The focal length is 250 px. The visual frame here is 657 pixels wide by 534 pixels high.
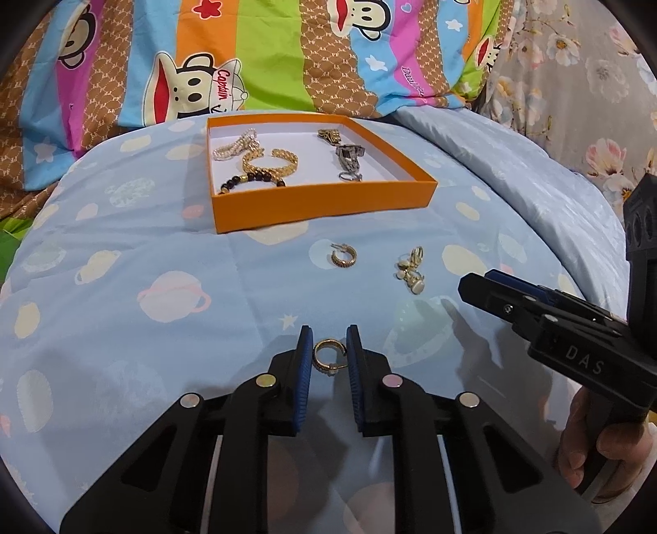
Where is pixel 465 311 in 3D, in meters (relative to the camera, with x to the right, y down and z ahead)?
(0.100, 0.033, 0.163)

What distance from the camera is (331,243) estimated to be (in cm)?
18.3

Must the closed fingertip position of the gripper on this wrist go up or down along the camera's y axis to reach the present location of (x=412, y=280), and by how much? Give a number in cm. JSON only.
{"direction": "up", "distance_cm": 2.5}

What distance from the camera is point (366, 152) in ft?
1.03

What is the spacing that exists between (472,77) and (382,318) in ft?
3.69

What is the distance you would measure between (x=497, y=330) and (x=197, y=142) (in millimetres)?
381

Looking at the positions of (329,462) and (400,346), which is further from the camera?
(400,346)

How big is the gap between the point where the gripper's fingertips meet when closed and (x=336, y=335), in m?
0.009

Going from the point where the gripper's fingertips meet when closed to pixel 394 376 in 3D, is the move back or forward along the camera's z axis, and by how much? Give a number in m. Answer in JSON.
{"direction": "back", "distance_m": 0.054}

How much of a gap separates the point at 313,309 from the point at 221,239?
0.08 meters

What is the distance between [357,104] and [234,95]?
254 mm

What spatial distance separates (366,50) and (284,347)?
69.9cm

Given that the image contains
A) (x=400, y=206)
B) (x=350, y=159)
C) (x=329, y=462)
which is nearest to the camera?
(x=329, y=462)

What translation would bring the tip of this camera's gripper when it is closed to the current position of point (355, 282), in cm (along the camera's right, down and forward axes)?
(1.8, -2.5, 3.4)

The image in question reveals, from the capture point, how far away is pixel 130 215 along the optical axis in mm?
166

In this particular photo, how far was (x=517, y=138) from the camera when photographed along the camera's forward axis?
0.69 metres

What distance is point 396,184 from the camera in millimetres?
204

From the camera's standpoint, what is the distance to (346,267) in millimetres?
171

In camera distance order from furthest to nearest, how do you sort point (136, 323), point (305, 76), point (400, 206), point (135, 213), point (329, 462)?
point (305, 76) → point (400, 206) → point (135, 213) → point (136, 323) → point (329, 462)

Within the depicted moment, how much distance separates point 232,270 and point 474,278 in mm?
150

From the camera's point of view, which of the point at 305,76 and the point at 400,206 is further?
the point at 305,76

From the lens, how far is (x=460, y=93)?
746mm

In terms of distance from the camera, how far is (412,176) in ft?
0.83

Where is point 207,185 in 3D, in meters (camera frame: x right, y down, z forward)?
(-0.113, -0.076, 0.208)

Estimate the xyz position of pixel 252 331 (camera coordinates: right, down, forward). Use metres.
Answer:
(-0.041, 0.035, 0.129)

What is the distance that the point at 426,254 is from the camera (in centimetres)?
19.6

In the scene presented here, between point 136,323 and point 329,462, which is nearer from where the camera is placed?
point 329,462
